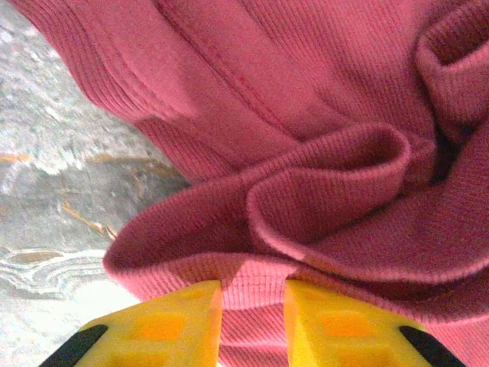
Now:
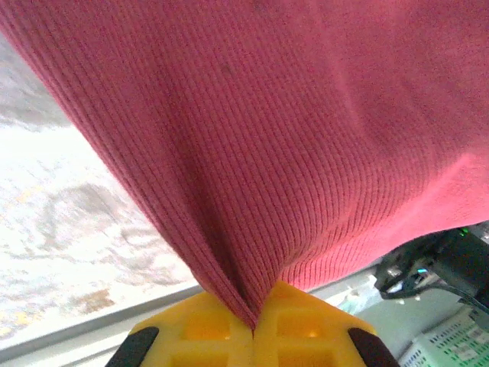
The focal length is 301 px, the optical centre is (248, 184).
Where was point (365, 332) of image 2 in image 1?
on the gripper
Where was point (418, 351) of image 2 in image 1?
out of view
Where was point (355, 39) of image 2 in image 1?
out of view
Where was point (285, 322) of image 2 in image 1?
on the gripper
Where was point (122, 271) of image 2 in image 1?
out of view
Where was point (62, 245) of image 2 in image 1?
out of view
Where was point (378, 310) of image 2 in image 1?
out of view
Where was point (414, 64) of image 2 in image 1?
out of view
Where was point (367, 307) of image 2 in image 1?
out of view
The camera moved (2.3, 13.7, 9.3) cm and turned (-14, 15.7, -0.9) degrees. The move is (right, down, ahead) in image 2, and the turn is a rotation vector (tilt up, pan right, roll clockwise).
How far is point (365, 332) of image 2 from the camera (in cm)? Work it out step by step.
Match in image 1: it moves with the camera, so can't triangulate
Depth by eye ≈ 6.2 cm
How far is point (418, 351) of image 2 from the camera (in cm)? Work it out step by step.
Match in image 1: out of view, so can't triangulate
Depth by eye ≈ 58.2 cm
